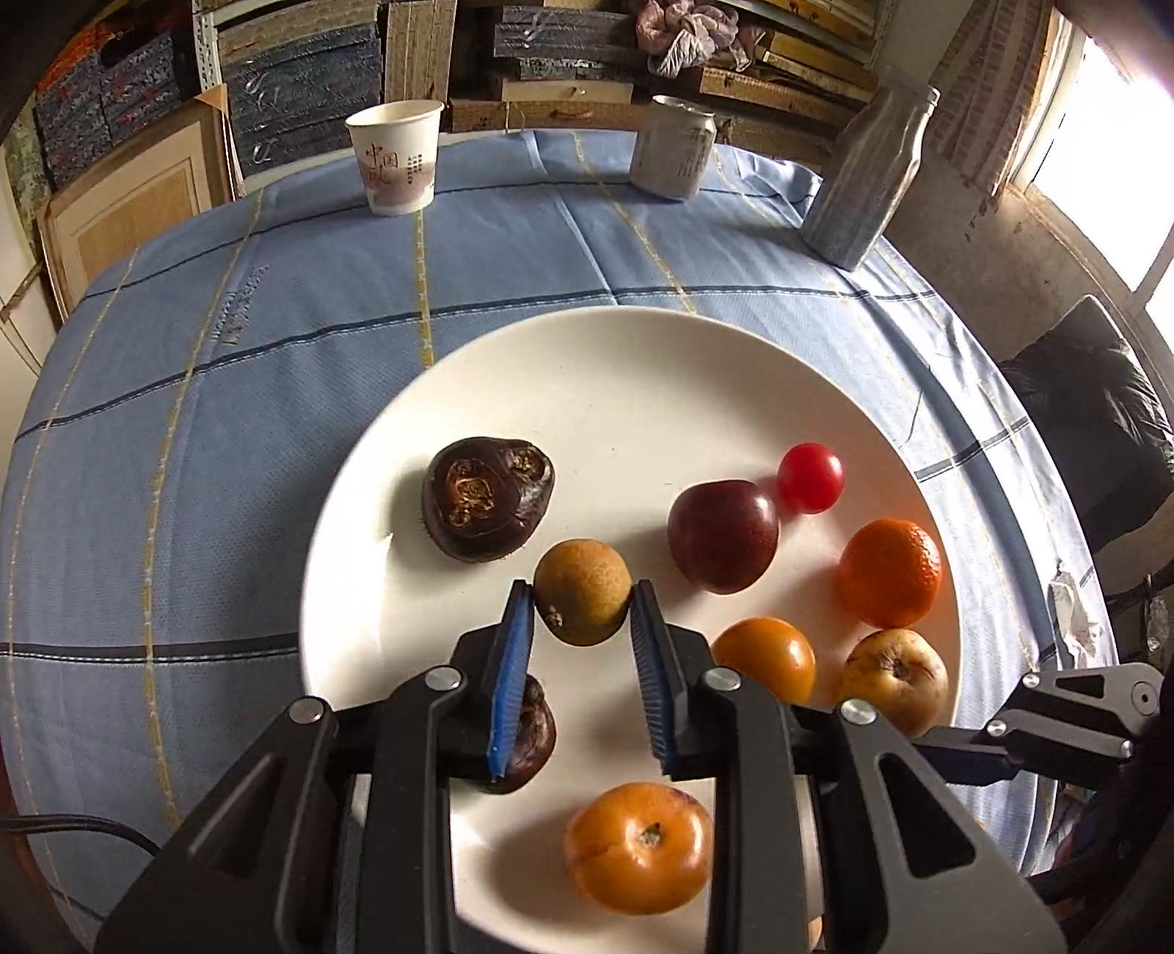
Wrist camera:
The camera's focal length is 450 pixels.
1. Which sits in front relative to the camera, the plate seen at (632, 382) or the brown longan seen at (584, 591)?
the brown longan
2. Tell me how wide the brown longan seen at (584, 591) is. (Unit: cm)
~2.5 centimeters
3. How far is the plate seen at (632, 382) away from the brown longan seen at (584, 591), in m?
~0.115 meters
